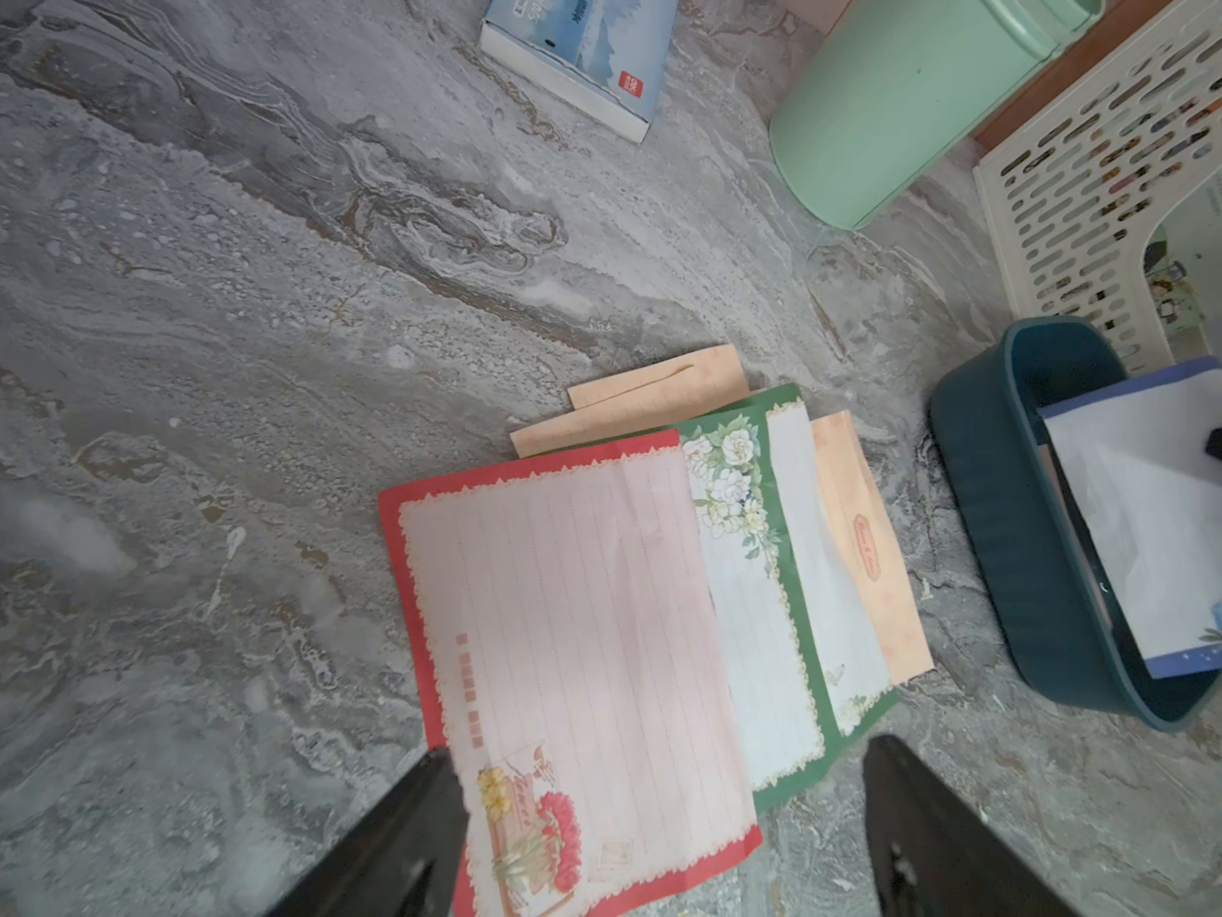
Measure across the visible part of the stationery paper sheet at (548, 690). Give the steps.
True size ≈ 12.1 cm
Edges: (424, 715), (721, 656)
Apparent size = √((721 − 424)² + (715 − 656)²) = 303 px
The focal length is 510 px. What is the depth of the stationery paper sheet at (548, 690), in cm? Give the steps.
Distance from the camera = focal length × true size ÷ apparent size = 510 × 12.1 ÷ 303 = 20.4 cm
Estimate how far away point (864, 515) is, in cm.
27.4
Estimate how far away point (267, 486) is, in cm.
18.7
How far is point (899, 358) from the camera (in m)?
0.368
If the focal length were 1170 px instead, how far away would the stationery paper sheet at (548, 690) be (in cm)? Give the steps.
Distance from the camera = focal length × true size ÷ apparent size = 1170 × 12.1 ÷ 303 = 46.7 cm
